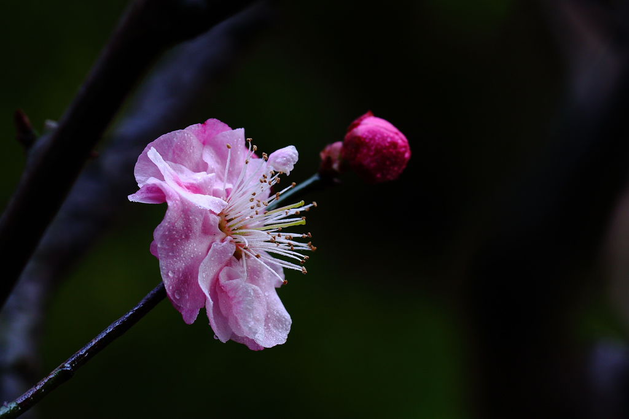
depth of the plum blossom near (223, 229)
(in cm) Number only. -> 7.6
From where this photo was taken, how far away is the flower center near (261, 220) in cm? Number only. -> 7.8
What's the depth of the pink flower bud near (375, 149) in this frame in cm? Number only. -> 7.7
Give the 3D distance separating the plum blossom near (223, 229) and the flower center near (261, 220). (in cm) Number only. -> 0.5
How far back from the lens is the flower petal near (184, 252) in cm? Number only. -> 6.5
Distance from the pink flower bud near (375, 149) to the flower petal near (184, 252) in cm? Number only. -> 2.6
